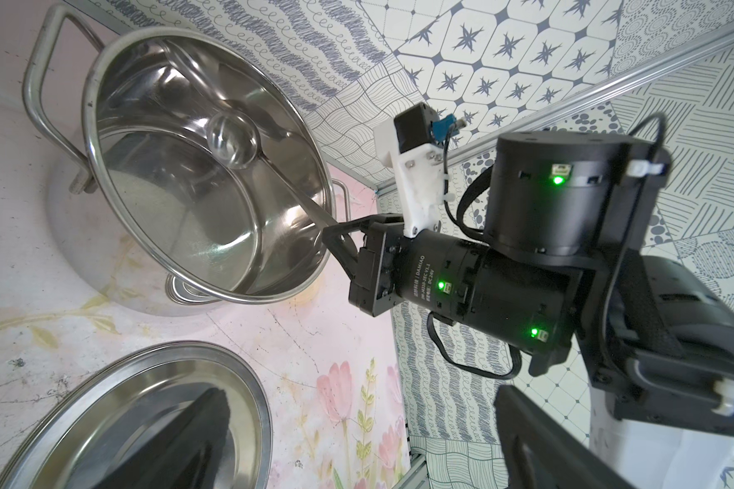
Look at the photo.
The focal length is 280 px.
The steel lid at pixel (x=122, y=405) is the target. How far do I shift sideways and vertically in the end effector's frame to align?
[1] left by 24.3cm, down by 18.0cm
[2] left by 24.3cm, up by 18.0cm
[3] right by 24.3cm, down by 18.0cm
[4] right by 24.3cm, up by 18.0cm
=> 1
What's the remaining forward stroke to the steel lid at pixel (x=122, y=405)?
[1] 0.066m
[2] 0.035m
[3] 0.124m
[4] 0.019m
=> 3
